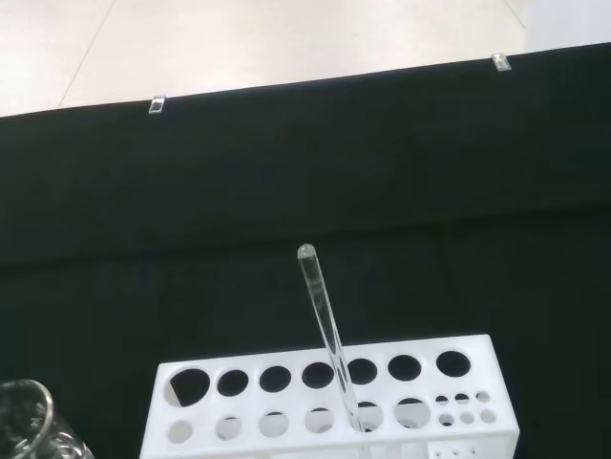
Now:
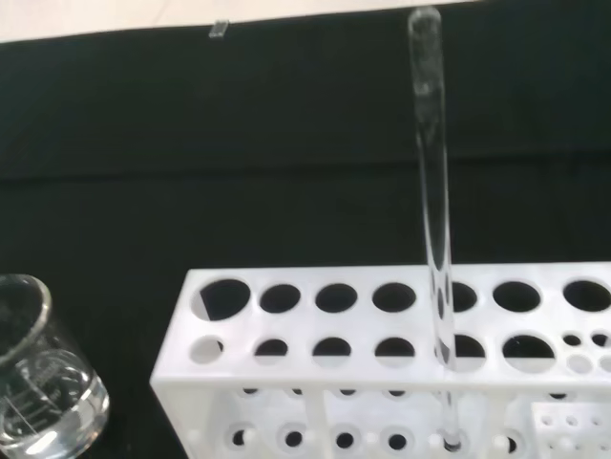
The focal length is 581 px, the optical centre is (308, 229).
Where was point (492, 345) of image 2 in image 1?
[386, 408]
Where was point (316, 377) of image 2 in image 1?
[264, 446]
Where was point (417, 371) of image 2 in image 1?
[336, 434]
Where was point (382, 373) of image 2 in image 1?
[311, 438]
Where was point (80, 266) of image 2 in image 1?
[56, 350]
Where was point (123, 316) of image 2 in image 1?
[100, 393]
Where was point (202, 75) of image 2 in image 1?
[146, 154]
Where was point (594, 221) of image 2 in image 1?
[473, 280]
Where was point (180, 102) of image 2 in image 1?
[129, 183]
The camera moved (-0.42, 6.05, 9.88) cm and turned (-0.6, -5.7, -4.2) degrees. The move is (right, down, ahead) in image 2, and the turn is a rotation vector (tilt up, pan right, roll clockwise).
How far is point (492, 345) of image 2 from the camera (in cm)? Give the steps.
Same point in image 1: (386, 408)
Lens distortion: small
Without the rotation = (386, 408) rotated by (0.6, 5.7, 4.2) degrees = (432, 412)
Disparity in y = 412 - 345 = 67 px
Pixels from centre = 412 - 229 = 183 px
Depth = (focal length * move down - pixels from centre * move ahead) / disparity = (581 * 6.05 - 183 * 9.88) / 67 = (3515.05 - 1808.04) / 67 = 1707.01 / 67 = 25.5 cm
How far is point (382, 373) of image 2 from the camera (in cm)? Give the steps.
Same point in image 1: (311, 438)
Lens distortion: small
Without the rotation = (311, 438) rotated by (0.6, 5.7, 4.2) degrees = (354, 434)
Disparity in y = 434 - 373 = 61 px
Pixels from centre = 434 - 229 = 205 px
Depth = (focal length * move down - pixels from centre * move ahead) / disparity = (581 * 6.05 - 205 * 9.88) / 61 = (3515.05 - 2025.4) / 61 = 1489.65 / 61 = 24.4 cm
